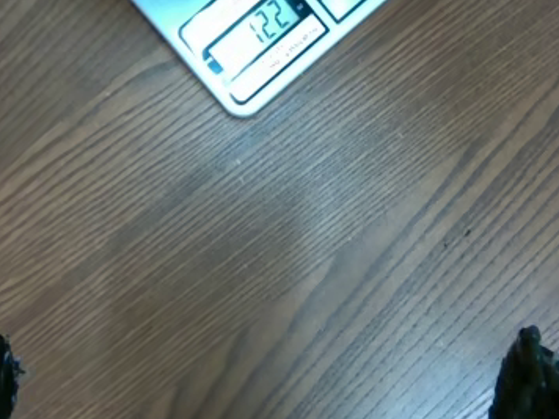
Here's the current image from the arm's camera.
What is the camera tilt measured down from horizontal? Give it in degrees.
87
